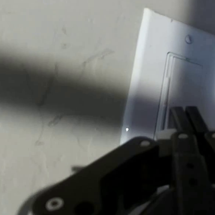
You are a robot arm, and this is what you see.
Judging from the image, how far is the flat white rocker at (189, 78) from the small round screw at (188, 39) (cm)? Around 3.2 cm, point to point.
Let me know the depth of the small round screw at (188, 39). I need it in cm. Estimated at 20.7 cm.
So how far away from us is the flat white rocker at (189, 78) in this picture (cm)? About 20.4 cm from the camera.
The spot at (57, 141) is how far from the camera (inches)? Roughly 6.8 in from the viewpoint.
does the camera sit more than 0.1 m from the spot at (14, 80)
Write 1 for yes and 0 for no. 1
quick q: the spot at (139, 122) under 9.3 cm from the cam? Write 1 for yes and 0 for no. 0
